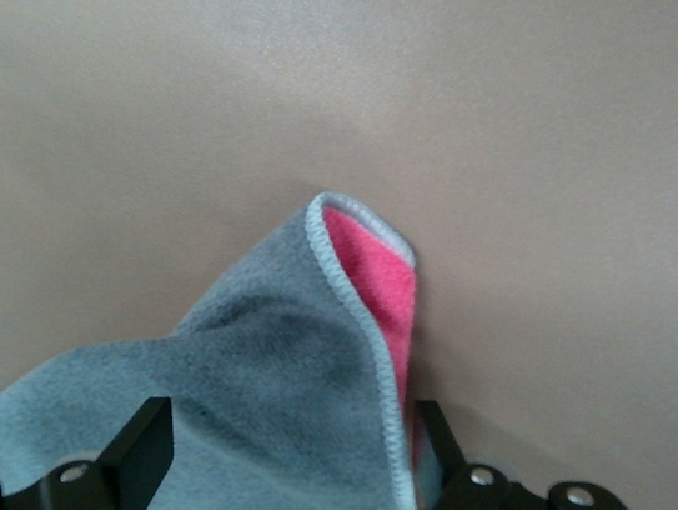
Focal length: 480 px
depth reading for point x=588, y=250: 14.9 cm
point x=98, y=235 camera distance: 19.3 cm
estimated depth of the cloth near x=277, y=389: 15.7 cm
